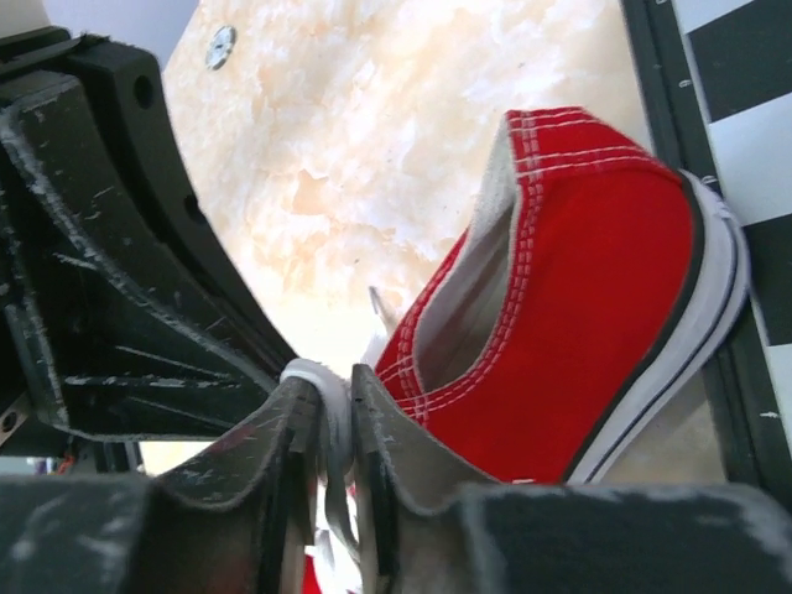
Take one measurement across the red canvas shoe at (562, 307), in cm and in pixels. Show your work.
Actual size ≈ 7.4 cm
Edges: (455, 244), (685, 379)
Size in pixels = √((685 - 455)² + (379 - 244)²) = 267 px
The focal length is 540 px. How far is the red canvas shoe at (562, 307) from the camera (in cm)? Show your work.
Depth = focal length · actual size / size in pixels = 540 · 7.4 / 267 = 15.0 cm
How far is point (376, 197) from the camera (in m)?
0.294
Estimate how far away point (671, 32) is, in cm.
18.0
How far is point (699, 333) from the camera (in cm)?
14.1
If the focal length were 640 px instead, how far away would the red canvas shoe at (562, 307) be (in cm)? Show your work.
Depth = focal length · actual size / size in pixels = 640 · 7.4 / 267 = 17.7 cm
